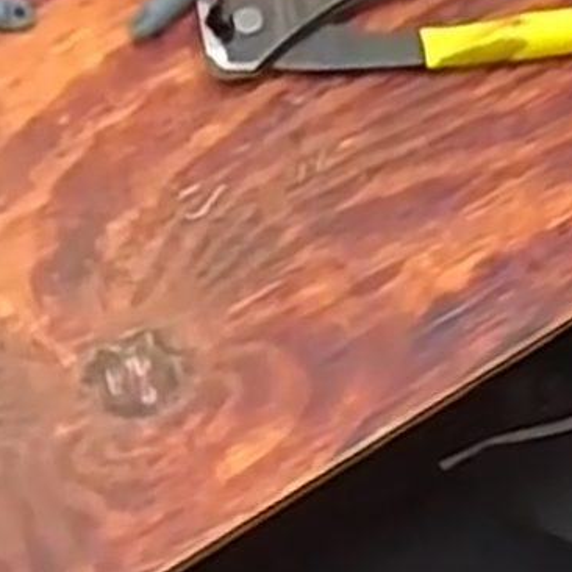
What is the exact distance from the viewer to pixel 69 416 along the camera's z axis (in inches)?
15.33

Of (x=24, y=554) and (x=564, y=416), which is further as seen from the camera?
(x=564, y=416)

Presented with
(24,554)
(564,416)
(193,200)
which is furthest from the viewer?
(564,416)

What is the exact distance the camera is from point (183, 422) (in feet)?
1.269

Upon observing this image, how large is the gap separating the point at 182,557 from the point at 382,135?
153mm

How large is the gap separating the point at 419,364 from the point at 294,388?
0.040 metres

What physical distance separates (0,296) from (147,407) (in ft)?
0.200

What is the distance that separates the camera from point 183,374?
393 millimetres

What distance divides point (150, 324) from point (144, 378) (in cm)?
1.8

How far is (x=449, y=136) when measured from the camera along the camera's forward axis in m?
0.416

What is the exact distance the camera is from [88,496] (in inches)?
14.95

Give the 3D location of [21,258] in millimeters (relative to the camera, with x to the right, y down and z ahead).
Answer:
(-84, -8, 413)

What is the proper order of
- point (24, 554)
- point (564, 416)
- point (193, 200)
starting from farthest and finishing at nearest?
point (564, 416), point (193, 200), point (24, 554)

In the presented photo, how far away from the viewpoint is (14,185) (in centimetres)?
42.4

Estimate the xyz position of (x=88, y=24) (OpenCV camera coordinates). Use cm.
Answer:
(-6.6, -8.8, 44.7)

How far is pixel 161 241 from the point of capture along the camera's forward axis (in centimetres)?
41.0

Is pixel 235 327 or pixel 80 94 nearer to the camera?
pixel 235 327

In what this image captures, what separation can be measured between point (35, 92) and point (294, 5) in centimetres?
9.2

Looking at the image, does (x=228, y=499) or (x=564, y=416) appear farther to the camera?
(x=564, y=416)

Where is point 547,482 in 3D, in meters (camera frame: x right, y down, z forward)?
(0.249, 0.186, 1.159)

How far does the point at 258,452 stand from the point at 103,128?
0.404 feet

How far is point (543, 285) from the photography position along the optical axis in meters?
0.393

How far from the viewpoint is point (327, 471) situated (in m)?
0.377
